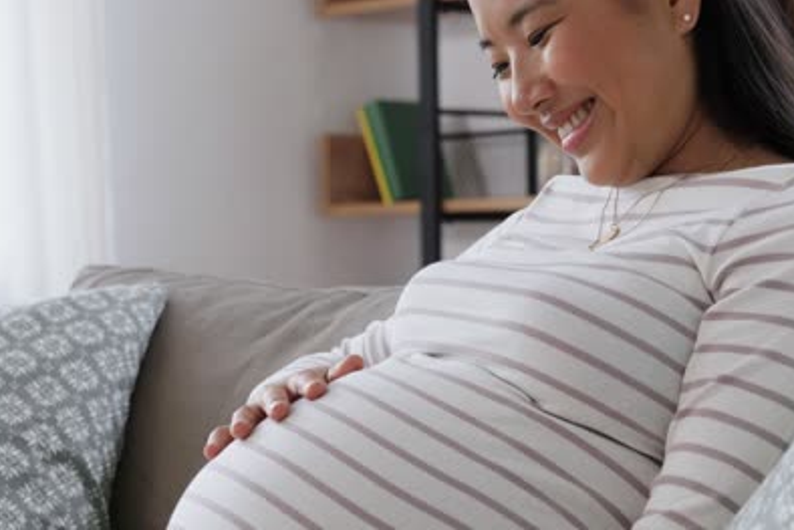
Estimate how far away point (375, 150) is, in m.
3.699
